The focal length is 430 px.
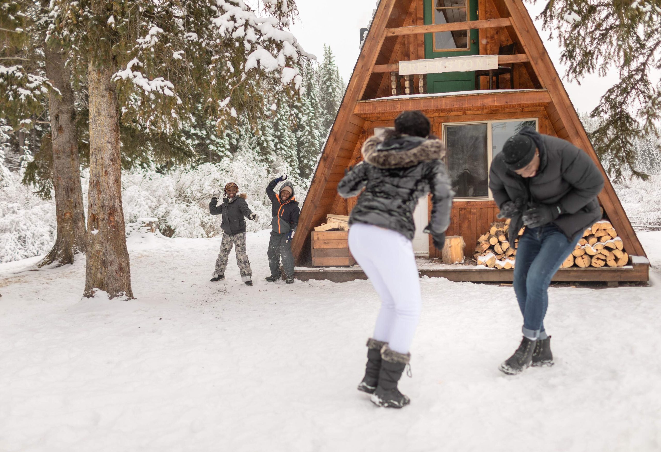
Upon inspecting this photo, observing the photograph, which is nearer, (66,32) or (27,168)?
(66,32)

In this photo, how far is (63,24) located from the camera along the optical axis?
5.27 metres

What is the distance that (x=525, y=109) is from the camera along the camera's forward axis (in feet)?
26.2

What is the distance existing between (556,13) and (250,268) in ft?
24.4

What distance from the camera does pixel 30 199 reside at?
18.2 meters

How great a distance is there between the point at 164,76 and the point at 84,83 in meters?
3.46

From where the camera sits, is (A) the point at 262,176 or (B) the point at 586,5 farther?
(A) the point at 262,176

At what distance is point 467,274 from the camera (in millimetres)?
7176

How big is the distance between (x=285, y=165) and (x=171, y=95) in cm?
2279

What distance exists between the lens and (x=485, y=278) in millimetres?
7145

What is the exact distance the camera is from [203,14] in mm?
6547

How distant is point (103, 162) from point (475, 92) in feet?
18.6

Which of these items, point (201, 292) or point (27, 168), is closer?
point (201, 292)

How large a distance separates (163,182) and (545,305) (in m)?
18.6

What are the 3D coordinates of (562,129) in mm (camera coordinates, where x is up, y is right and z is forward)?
(1604, 3867, 7191)

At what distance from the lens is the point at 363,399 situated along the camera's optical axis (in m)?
3.02

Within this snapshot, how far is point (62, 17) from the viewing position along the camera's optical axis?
5.41 m

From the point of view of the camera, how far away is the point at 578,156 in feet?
9.86

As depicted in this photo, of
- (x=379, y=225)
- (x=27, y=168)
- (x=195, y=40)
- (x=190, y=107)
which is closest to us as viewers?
(x=379, y=225)

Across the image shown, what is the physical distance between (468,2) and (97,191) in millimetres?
7368

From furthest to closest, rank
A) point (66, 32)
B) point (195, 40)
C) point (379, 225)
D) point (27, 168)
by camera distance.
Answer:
point (27, 168) → point (195, 40) → point (66, 32) → point (379, 225)

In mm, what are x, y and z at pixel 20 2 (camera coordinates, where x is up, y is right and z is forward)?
(3814, -5292, 7367)

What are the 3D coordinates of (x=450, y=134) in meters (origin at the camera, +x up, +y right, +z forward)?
(1.78, 2.35, 8.43)
